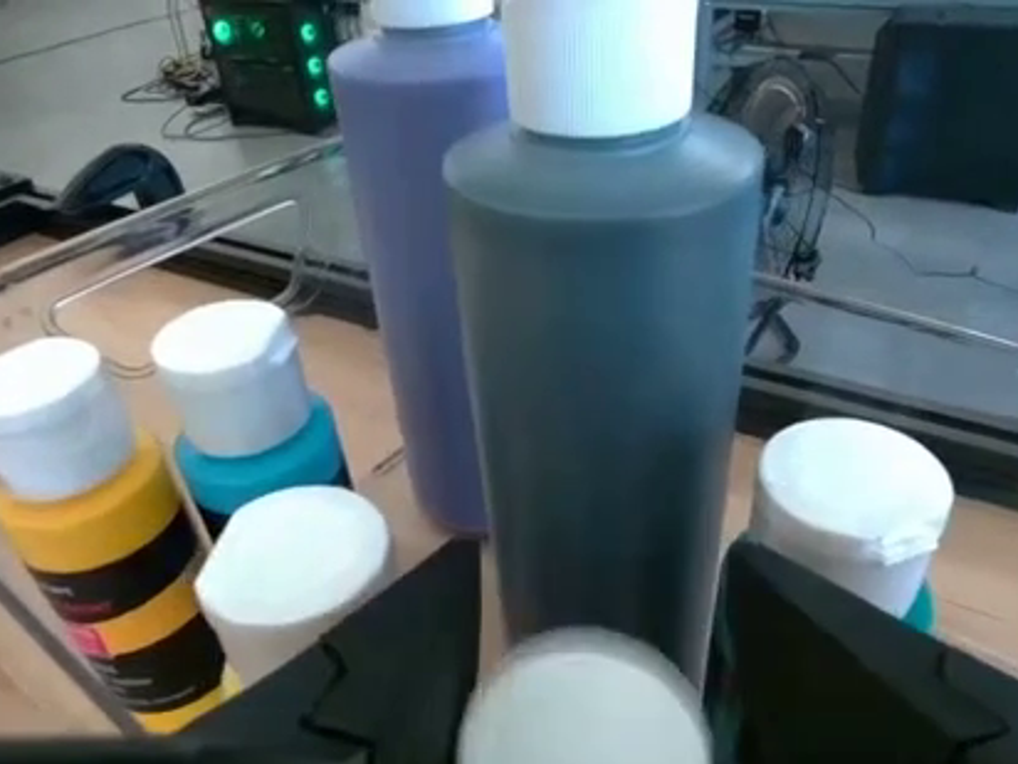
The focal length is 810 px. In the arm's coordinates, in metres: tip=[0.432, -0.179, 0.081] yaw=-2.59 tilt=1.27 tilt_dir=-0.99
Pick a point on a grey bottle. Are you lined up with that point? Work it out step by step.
Grey bottle: at (601, 372)
Spot straight below the gripper: below the image
Offset right in the image ≈ 0.000 m
Offset up in the image ≈ 0.029 m
Image right, in the arm's axes = (cos(yaw), sin(yaw)) = (cos(-2.59), sin(-2.59)) = (-0.852, -0.524)
Image up, in the arm's axes = (-sin(yaw), cos(yaw)) = (0.524, -0.852)
Move = offset right * image right + offset up * image up = 0.000 * (-0.852, -0.524) + 0.029 * (0.524, -0.852) = (0.015, -0.025) m
Target = tip + move = (0.432, -0.179) + (0.015, -0.025) = (0.447, -0.204) m
Distance to move = sqrt(0.015^2 + (-0.025)^2) = 0.029 m
Lined up (within 0.02 m)? 0.029 >= 0.02, so no
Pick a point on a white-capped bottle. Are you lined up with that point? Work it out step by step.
White-capped bottle: at (581, 740)
Spot straight below the gripper: below the image
Offset right in the image ≈ -0.006 m
Offset up in the image ≈ -0.027 m, after correcting for the viewing angle (in raw pixels, the point is above the landing spot)
Image right, in the arm's axes = (cos(yaw), sin(yaw)) = (cos(-2.59), sin(-2.59)) = (-0.852, -0.524)
Image up, in the arm's axes = (-sin(yaw), cos(yaw)) = (0.524, -0.852)
Move = offset right * image right + offset up * image up = -0.006 * (-0.852, -0.524) + (-0.027) * (0.524, -0.852) = (-0.009, 0.026) m
Target = tip + move = (0.432, -0.179) + (-0.009, 0.026) = (0.423, -0.153) m
Distance to move = sqrt((-0.009)^2 + 0.026^2) = 0.028 m
Lined up (within 0.02 m)? 0.028 >= 0.02, so no
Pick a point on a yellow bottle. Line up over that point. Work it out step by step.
Yellow bottle: at (85, 505)
Spot straight below the gripper: below the image
Offset right in the image ≈ -0.101 m
Offset up in the image ≈ 0.041 m
Image right, in the arm's axes = (cos(yaw), sin(yaw)) = (cos(-2.59), sin(-2.59)) = (-0.852, -0.524)
Image up, in the arm's axes = (-sin(yaw), cos(yaw)) = (0.524, -0.852)
Move = offset right * image right + offset up * image up = -0.101 * (-0.852, -0.524) + 0.041 * (0.524, -0.852) = (0.108, 0.018) m
Target = tip + move = (0.432, -0.179) + (0.108, 0.018) = (0.540, -0.161) m
Distance to move = sqrt(0.108^2 + 0.018^2) = 0.109 m
Lined up before moving (within 0.02 m)? 0.109 >= 0.02, so no
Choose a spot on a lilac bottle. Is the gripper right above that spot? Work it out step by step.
Lilac bottle: at (418, 273)
Spot straight below the gripper: below the image
Offset right in the image ≈ -0.040 m
Offset up in the image ≈ 0.102 m
Image right, in the arm's axes = (cos(yaw), sin(yaw)) = (cos(-2.59), sin(-2.59)) = (-0.852, -0.524)
Image up, in the arm's axes = (-sin(yaw), cos(yaw)) = (0.524, -0.852)
Move = offset right * image right + offset up * image up = -0.040 * (-0.852, -0.524) + 0.102 * (0.524, -0.852) = (0.088, -0.066) m
Target = tip + move = (0.432, -0.179) + (0.088, -0.066) = (0.520, -0.245) m
Distance to move = sqrt(0.088^2 + (-0.066)^2) = 0.110 m
Lined up (within 0.02 m)? 0.110 >= 0.02, so no
